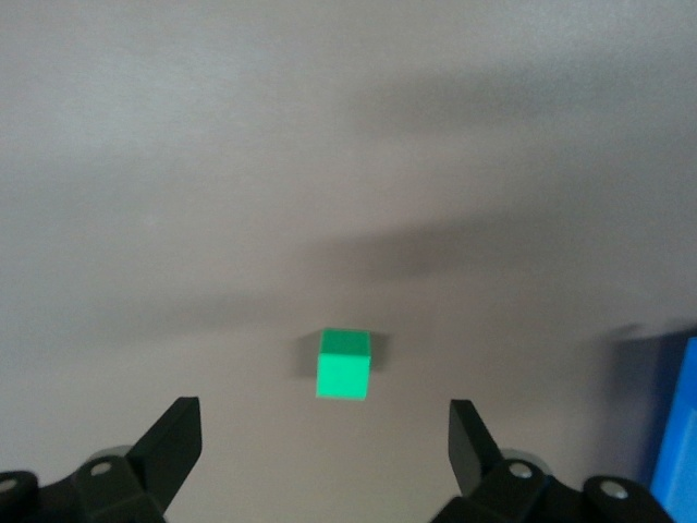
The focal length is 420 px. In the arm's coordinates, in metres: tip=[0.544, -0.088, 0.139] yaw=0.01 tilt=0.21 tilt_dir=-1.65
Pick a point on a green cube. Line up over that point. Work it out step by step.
Green cube: pixel (344, 349)
Going straight down, the gripper lands at: (339, 302)
Offset right in the picture ≈ 0.004 m
Offset up in the picture ≈ -0.025 m
Picture right, in the arm's axes = (cos(yaw), sin(yaw)) = (cos(0.01), sin(0.01)) = (1.000, 0.010)
Picture up, in the arm's axes = (-sin(yaw), cos(yaw)) = (-0.010, 1.000)
Move = offset right · picture right + offset up · picture up = 0.004 · (1.000, 0.010) + (-0.025) · (-0.010, 1.000) = (0.004, -0.025) m
Goal = tip + move = (0.544, -0.088) + (0.004, -0.025) = (0.548, -0.113) m
Distance to move = √(0.004² + (-0.025)²) = 0.025 m
Lined up already (within 0.02 m)? 0.025 ≥ 0.02, so no
